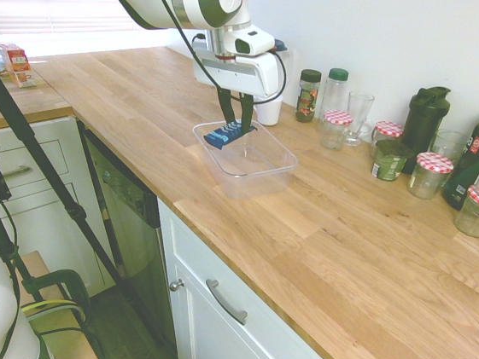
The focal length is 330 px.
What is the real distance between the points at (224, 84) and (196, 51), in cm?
8.8
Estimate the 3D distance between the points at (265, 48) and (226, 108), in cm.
17.0
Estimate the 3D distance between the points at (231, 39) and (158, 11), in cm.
12.9
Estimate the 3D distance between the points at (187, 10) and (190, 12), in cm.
0.5
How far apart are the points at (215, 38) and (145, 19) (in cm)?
12.1
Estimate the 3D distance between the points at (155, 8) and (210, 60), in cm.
17.2
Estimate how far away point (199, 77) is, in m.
0.711
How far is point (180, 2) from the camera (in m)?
0.489
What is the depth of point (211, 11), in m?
0.492
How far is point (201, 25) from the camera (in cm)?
51.5
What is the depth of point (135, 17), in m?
0.535
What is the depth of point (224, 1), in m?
0.499
